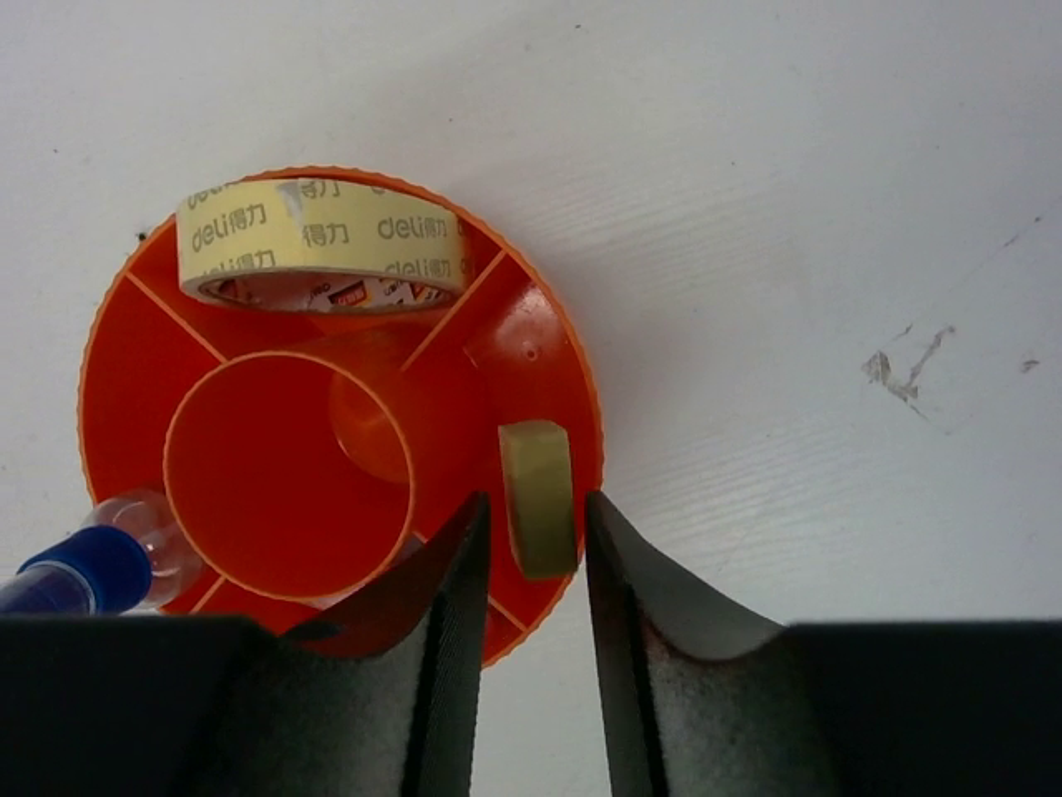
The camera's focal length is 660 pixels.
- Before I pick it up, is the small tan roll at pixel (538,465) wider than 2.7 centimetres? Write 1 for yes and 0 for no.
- 0
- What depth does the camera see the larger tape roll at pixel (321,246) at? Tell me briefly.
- Close to 13.1 centimetres.
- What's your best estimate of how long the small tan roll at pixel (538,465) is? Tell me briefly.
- Estimated 3.5 centimetres.
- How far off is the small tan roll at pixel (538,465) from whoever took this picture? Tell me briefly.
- Estimated at 14.1 centimetres.
